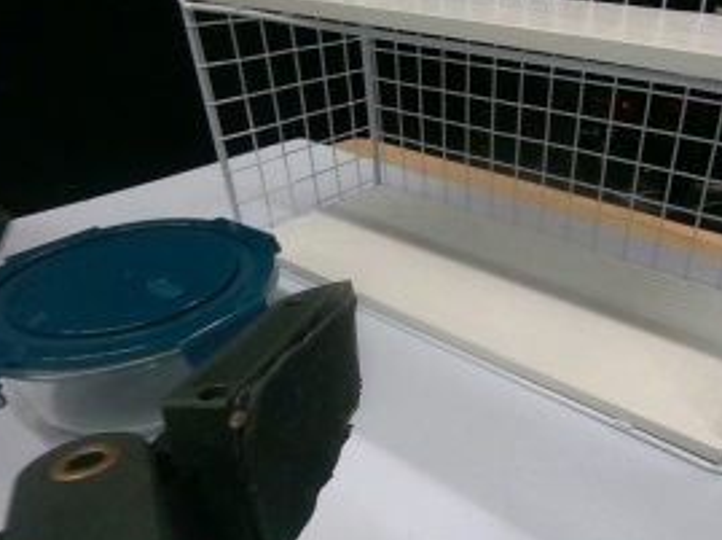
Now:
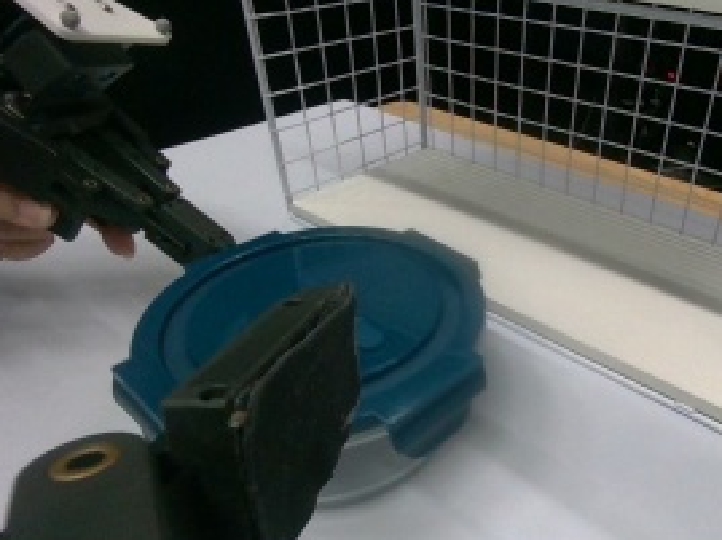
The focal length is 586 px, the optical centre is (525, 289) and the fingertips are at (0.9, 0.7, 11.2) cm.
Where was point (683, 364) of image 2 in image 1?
[621, 383]
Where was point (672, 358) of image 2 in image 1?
[611, 378]
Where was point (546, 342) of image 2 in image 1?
[491, 367]
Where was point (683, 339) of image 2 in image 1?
[622, 360]
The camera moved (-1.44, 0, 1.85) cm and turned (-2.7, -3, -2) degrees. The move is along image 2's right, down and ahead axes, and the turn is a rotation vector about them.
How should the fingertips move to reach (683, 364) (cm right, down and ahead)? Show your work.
Match in image 1: (621, 383)
Lens distortion: small
Without the rotation = (621, 383) rotated by (2.7, 3, 2) degrees = (649, 359)
Disparity in x = 649 - 683 = -34 px
Pixels from centre = 649 - 525 = 124 px
Depth = (focal length * move right - pixels from centre * move ahead) / disparity = (586 * (-1.44) - 124 * 1.85) / (-34) = (-843.84 - 229.4) / (-34) = -1073.24 / (-34) = 31.6 cm
Right of the camera = (x - centre x) * depth / focal length = (683 - 525) * 31.6 / 586 = 8.5 cm
Down from the camera = (y - centre y) * depth / focal length = (364 - 289) * 31.6 / 586 = 4.0 cm
From the fingertips = (right, down, depth) - fingertips = (8.5, 4.0, 31.6) - (0.9, 0.7, 11.2) = (7.6, 3.3, 20.4) cm
Would closing now pinch that exact spot? no
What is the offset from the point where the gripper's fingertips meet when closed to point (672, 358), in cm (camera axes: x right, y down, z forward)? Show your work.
Match in image 1: (611, 378)
Lens distortion: small
Without the rotation = (611, 378) rotated by (2.7, 3, 2) degrees = (639, 354)
Disparity in x = 639 - 672 = -33 px
Pixels from centre = 639 - 525 = 114 px
Depth = (focal length * move right - pixels from centre * move ahead) / disparity = (586 * (-1.44) - 114 * 1.85) / (-33) = (-843.84 - 210.9) / (-33) = -1054.74 / (-33) = 32.0 cm
Right of the camera = (x - centre x) * depth / focal length = (672 - 525) * 32.0 / 586 = 8.0 cm
Down from the camera = (y - centre y) * depth / focal length = (358 - 289) * 32.0 / 586 = 3.8 cm
From the fingertips = (right, down, depth) - fingertips = (8.0, 3.8, 32.0) - (0.9, 0.7, 11.2) = (7.1, 3.1, 20.8) cm
Would closing now pinch that exact spot? no
